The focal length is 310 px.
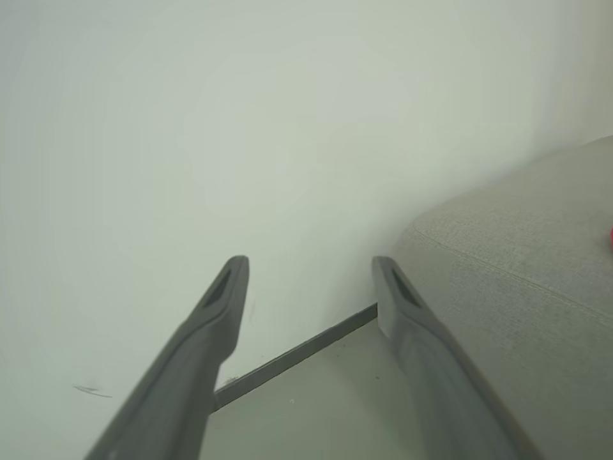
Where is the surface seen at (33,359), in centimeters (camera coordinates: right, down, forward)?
(-32.7, 15.5, 36.6)

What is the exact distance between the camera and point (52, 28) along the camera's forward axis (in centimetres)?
26.4

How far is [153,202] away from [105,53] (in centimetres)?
16.0

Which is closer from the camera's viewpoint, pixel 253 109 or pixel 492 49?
pixel 253 109

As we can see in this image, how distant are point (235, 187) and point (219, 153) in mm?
50

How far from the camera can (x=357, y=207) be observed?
1.814 feet

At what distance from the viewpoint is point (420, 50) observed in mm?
483

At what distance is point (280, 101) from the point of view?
1.316ft

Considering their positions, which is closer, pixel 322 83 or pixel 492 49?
pixel 322 83

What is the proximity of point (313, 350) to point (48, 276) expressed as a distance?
0.469 metres

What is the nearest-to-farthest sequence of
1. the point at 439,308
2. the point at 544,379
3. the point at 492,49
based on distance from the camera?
the point at 544,379, the point at 439,308, the point at 492,49

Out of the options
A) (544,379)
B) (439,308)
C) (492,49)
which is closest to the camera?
(544,379)

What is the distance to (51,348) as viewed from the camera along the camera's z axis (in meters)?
0.372

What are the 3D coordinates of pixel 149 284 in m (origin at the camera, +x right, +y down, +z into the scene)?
(-0.204, 0.071, 0.407)

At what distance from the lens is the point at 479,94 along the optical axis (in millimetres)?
606

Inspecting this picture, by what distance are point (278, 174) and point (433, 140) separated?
1.107 ft

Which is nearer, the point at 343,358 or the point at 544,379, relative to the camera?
the point at 544,379

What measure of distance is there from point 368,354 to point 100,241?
52.3 cm

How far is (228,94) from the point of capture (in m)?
0.366

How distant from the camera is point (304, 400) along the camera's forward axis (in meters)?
0.560

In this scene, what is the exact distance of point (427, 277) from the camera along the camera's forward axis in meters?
0.429

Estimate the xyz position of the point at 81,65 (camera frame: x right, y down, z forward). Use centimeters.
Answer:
(-21.5, -15.7, 28.6)

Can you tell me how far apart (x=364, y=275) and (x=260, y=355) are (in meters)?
0.255
